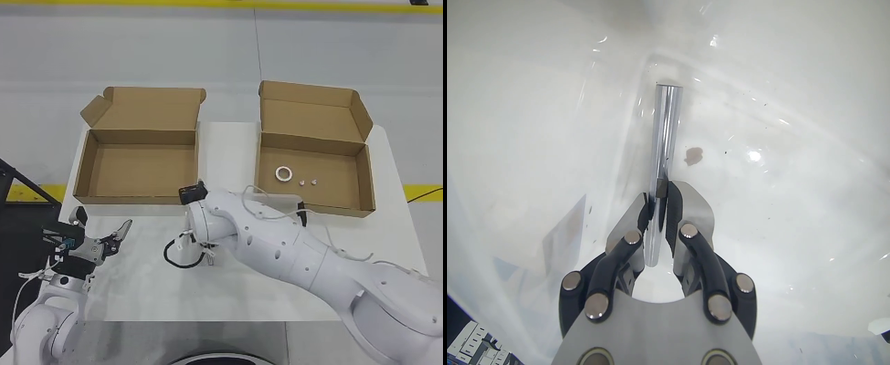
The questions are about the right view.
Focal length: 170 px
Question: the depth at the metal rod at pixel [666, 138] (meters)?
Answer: About 0.104 m.

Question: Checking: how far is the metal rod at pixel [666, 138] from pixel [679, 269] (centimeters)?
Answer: About 7.5 cm.

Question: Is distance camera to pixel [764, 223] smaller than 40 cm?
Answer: Yes.

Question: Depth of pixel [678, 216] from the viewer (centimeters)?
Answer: About 9.5 cm.

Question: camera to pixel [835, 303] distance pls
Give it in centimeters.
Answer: About 21.0 cm.

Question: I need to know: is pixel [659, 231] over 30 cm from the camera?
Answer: No.

